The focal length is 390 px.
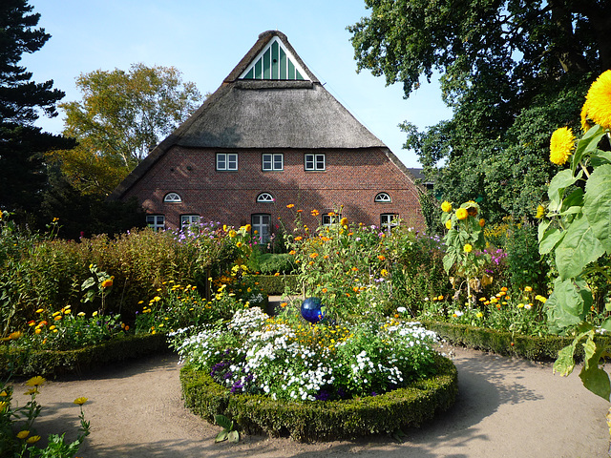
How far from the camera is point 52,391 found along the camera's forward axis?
425 cm

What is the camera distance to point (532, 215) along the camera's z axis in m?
9.38

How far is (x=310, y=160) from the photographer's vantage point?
18328 millimetres

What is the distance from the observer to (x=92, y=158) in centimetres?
2591

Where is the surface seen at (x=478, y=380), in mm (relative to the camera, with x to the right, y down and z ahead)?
(1960, 1711, 4406)

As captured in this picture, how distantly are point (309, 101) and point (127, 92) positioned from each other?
14.7 metres

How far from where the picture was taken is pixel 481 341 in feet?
17.4

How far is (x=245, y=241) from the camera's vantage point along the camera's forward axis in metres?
8.34

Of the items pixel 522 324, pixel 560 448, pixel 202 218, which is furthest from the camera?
pixel 202 218

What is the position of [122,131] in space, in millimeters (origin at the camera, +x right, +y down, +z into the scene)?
(-12803, -6853, 27281)

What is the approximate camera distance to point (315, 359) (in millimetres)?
3605

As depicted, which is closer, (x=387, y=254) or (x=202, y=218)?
(x=387, y=254)

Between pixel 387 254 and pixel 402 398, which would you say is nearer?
pixel 402 398

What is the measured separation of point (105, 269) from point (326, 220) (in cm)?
1330

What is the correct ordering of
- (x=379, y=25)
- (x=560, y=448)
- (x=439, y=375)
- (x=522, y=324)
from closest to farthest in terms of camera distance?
(x=560, y=448)
(x=439, y=375)
(x=522, y=324)
(x=379, y=25)

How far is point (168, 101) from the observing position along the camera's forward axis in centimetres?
2852

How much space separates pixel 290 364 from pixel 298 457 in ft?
2.54

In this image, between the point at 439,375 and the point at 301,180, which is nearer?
the point at 439,375

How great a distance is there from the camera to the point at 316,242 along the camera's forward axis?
6.29 meters

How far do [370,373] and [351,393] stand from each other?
25 centimetres

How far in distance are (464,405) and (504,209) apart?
8168 millimetres

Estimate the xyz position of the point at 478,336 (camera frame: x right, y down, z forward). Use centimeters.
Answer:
(236, 146, 530)

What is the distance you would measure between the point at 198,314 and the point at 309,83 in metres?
16.5
